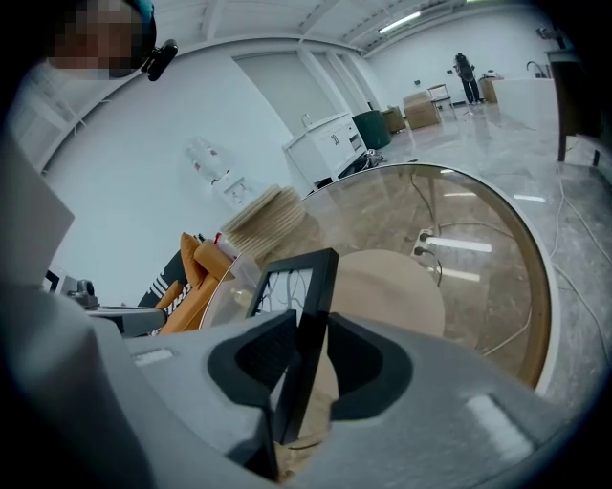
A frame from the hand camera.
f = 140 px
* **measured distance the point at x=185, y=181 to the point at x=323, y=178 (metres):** 1.56
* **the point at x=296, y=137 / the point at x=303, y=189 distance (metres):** 0.70
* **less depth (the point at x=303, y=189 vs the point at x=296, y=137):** point at x=296, y=137
